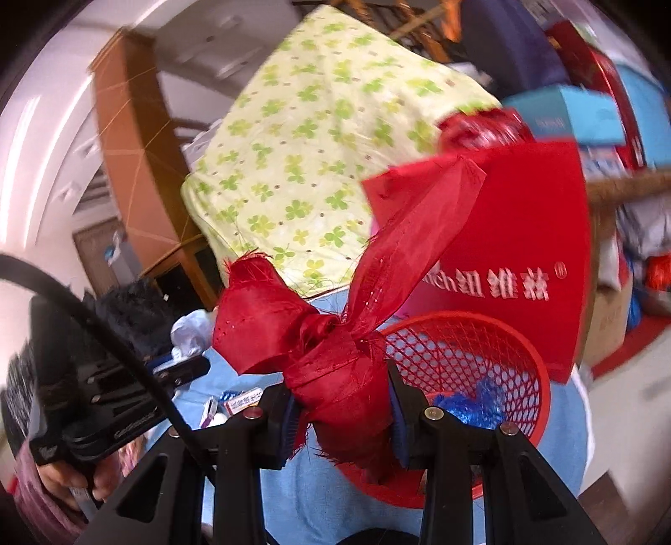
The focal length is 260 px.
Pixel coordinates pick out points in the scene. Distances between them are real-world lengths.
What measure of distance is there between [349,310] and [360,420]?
4.3cm

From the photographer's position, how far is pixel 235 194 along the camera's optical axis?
1192 millimetres

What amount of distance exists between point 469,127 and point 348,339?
472 mm

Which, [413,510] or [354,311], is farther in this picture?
[413,510]

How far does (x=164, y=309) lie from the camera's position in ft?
3.604

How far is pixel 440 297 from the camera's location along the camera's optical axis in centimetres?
38.3

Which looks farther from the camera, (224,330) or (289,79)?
(289,79)

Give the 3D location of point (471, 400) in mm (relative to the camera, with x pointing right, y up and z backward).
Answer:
(179, -144, -296)

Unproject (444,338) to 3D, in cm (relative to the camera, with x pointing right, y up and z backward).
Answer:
(14.8, -6.2, -34.1)

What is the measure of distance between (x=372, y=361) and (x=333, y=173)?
1164 millimetres

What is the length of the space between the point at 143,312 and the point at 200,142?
394.1 centimetres

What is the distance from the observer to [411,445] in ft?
0.214

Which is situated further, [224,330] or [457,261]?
[457,261]

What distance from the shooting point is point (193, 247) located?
1225 millimetres

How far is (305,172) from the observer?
1117 mm

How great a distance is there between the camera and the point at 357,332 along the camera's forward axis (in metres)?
0.099

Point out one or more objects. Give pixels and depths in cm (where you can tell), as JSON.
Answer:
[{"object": "knotted red ribbon cloth", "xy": [331, 335], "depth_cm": 9.6}, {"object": "red mesh basket", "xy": [508, 340]}]

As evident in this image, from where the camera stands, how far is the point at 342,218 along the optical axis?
114.6 cm
